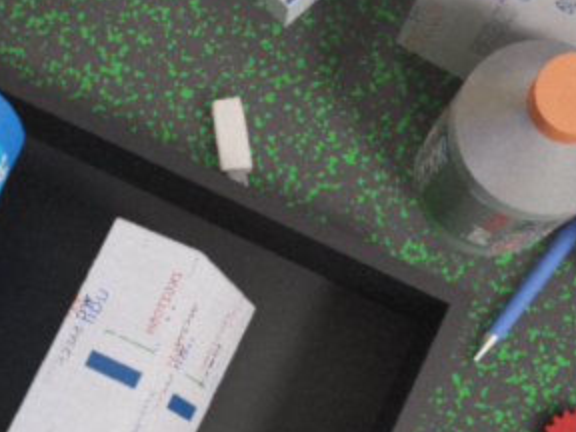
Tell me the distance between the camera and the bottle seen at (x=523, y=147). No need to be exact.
19 in.

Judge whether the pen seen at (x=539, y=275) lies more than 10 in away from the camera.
Yes.

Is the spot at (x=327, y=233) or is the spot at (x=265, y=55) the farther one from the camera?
The spot at (x=265, y=55).

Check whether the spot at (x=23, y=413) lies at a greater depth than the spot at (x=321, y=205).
No.

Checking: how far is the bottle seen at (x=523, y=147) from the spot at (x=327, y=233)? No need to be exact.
3 in.

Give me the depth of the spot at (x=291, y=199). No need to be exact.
24 in.

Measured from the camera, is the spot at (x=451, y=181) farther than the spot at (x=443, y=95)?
No.

